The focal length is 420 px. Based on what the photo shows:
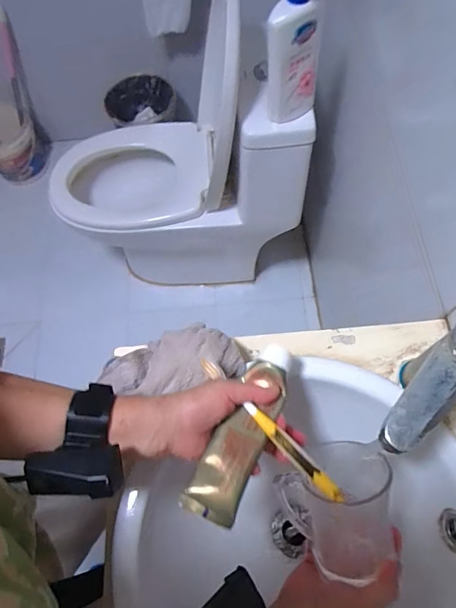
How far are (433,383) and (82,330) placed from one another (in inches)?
49.89

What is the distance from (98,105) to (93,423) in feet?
4.705

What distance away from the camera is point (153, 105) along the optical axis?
60.27 inches

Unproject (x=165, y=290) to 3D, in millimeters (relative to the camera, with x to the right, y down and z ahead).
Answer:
(-216, -44, 1457)

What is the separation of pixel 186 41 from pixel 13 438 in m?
1.364

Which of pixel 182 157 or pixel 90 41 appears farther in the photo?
pixel 90 41

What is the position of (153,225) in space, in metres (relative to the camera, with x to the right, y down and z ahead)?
(-0.188, -0.196, 1.057)

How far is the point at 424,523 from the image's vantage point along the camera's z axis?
1.506 feet

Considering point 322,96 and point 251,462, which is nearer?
point 251,462

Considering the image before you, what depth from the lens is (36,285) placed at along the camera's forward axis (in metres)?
1.477

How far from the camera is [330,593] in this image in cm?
37.0

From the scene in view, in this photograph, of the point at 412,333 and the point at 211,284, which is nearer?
the point at 412,333

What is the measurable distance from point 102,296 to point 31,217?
0.410 meters

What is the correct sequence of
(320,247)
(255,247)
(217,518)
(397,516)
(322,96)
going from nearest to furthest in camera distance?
(217,518) → (397,516) → (322,96) → (255,247) → (320,247)

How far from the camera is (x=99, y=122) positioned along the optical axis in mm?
1550

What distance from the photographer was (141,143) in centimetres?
120.3

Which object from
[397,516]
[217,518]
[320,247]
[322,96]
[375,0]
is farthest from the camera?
[320,247]

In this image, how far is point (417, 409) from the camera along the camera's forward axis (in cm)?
34.5

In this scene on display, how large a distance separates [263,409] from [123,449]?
0.444ft

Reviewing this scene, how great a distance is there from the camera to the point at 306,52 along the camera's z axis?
712mm

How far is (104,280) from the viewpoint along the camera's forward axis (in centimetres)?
147.6

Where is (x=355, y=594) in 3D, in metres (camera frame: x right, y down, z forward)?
(0.115, 0.261, 0.364)

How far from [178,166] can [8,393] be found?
1012mm
